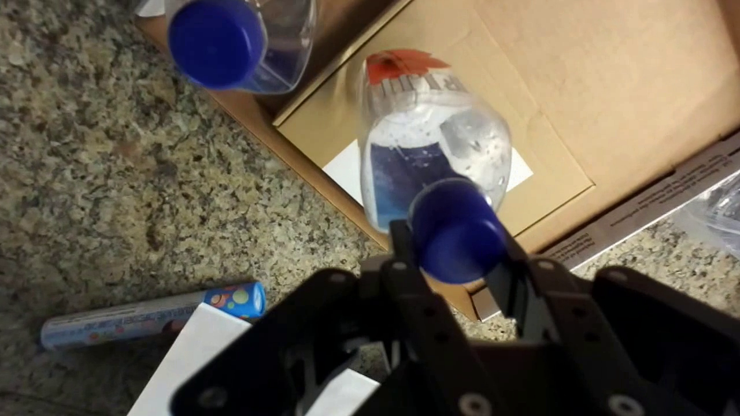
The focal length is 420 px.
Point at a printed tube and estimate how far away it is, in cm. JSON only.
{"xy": [152, 315], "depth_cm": 42.1}
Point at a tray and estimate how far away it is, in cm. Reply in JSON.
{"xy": [602, 103], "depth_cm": 35.5}
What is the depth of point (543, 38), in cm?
32.4
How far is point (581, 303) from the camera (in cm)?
10.2
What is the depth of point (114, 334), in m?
0.424
